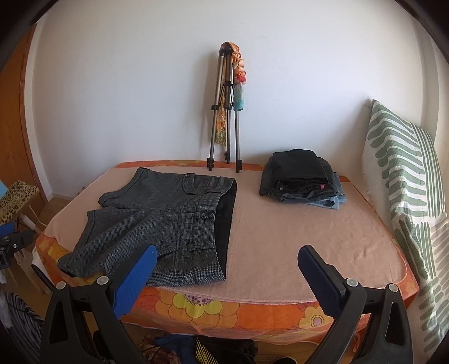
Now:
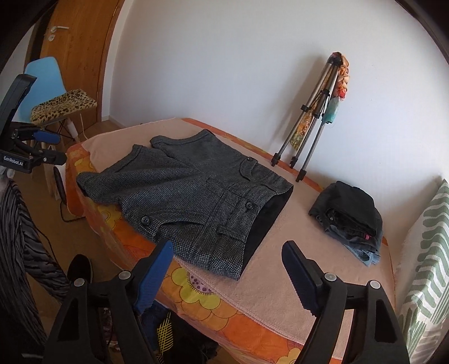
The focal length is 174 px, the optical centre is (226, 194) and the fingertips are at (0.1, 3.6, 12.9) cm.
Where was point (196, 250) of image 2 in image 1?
[179, 273]
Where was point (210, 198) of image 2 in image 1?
[170, 226]
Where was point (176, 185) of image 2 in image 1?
[138, 230]
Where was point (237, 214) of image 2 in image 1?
[198, 228]
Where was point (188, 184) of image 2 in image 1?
[146, 225]
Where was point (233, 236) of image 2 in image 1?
[203, 247]
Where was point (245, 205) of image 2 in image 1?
[201, 217]
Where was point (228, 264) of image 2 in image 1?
[208, 272]
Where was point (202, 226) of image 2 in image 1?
[174, 252]
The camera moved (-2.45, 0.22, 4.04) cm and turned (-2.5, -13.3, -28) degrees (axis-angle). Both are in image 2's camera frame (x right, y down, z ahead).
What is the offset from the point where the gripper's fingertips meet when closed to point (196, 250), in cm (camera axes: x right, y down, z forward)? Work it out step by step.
Match in image 1: (179, 273)
Lens distortion: too large to triangulate
Depth: about 24.0 cm
Right of the camera: about -4.4 cm
Down from the camera: about 8.1 cm
From the fingertips = (right, down, depth) - fingertips = (-4.4, 8.1, 24.0) - (0.1, 3.6, 12.9) = (-4.5, 4.5, 11.1) cm
Is that point where the fingertips would close? no
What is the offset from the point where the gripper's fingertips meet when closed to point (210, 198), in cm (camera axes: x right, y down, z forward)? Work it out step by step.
Match in image 1: (170, 226)
Lens distortion: small
With the camera's turn undone = (170, 226) rotated by (2.5, 13.3, 28) degrees = (205, 198)
Shift in x = 205 - 210 = -5 px, too small to triangulate
Depth: about 36.9 cm
Right of the camera: about -3.3 cm
Down from the camera: about 0.7 cm
From the fingertips = (right, down, depth) - fingertips = (-3.3, 0.7, 36.9) - (0.1, 3.6, 12.9) = (-3.4, -2.9, 24.0) cm
Is that point where the fingertips would close? no
